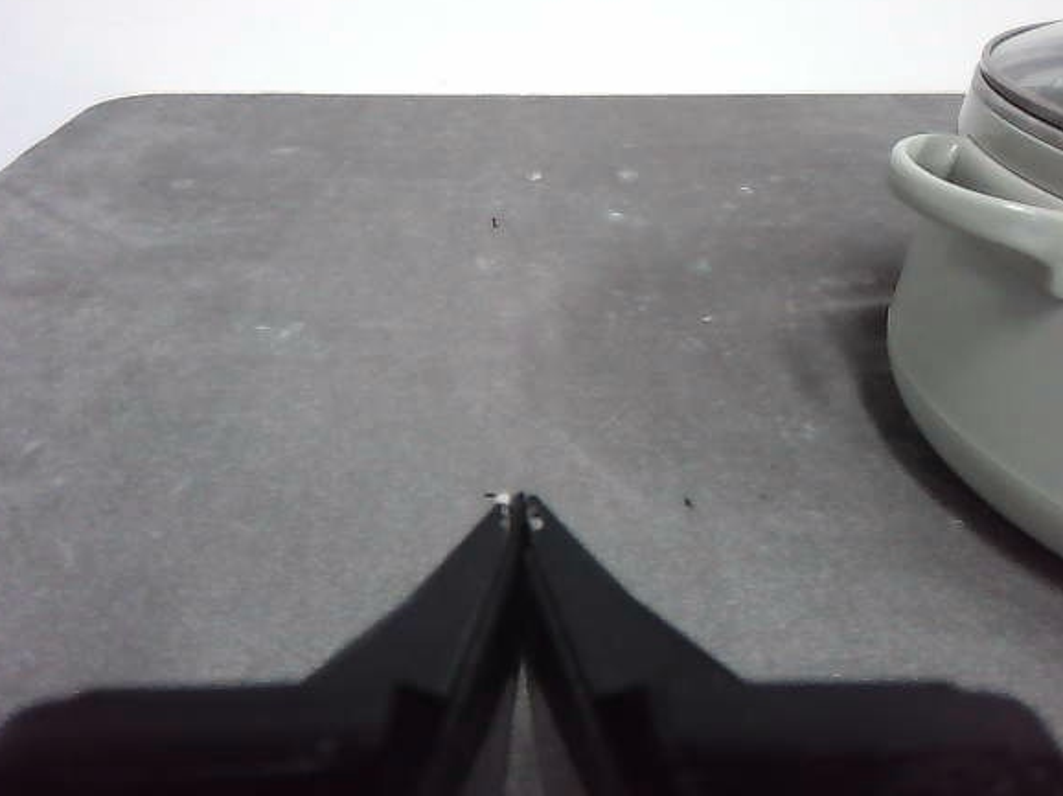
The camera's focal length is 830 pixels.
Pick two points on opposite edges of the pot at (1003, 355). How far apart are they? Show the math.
Actual size: about 16.6 cm
Edges: (990, 41), (990, 504)
Size in the image = 504 - 41 = 463 px
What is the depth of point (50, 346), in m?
0.391
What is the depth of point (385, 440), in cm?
33.5
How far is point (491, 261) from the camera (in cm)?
46.9
